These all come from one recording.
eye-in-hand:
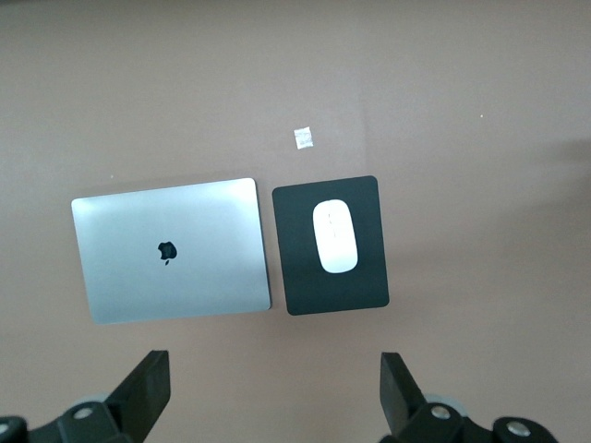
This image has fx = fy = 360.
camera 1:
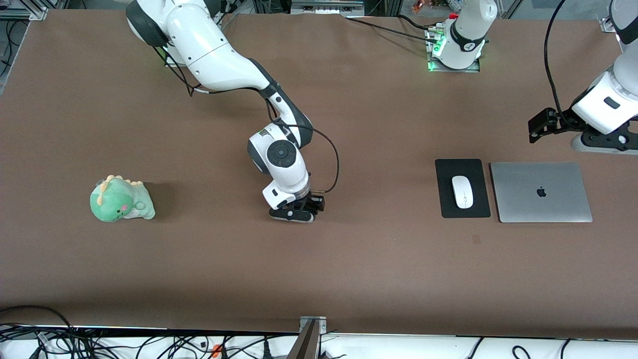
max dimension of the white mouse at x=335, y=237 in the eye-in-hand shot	115 mm
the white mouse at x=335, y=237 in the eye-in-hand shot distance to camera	562 mm
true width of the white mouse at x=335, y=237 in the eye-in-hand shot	59 mm
